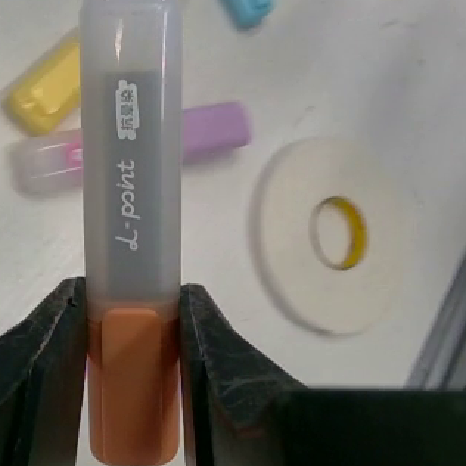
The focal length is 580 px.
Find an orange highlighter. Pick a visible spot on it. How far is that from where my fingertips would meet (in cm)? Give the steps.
Where the fingertips would meet: pixel (134, 296), depth: about 14.9 cm
Orange highlighter: pixel (131, 27), depth: about 13.1 cm
Forward = object depth - fingertip depth = 13.1 - 14.9 = -1.8 cm
Right of the fingertips: about 0.0 cm
Down from the fingertips: about -6.3 cm
Total distance = sqrt(forward^2 + right^2 + down^2) = sqrt((-1.8)^2 + 0.0^2 + (-6.3)^2) = 6.6 cm
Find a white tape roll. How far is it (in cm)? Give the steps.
Position in the image: (332, 277)
Edges: (332, 140), (332, 332)
Size in the image = 332 - 140 = 192 px
True size: about 10.9 cm
Distance = focal length * true size / size in the image = 580 * 10.9 / 192 = 32.9 cm
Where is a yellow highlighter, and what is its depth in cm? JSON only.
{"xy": [43, 96], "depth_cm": 24.1}
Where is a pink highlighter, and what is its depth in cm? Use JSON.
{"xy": [46, 160], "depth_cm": 24.5}
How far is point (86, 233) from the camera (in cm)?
13.9
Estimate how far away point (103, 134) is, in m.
0.13
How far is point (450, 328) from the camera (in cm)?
37.6
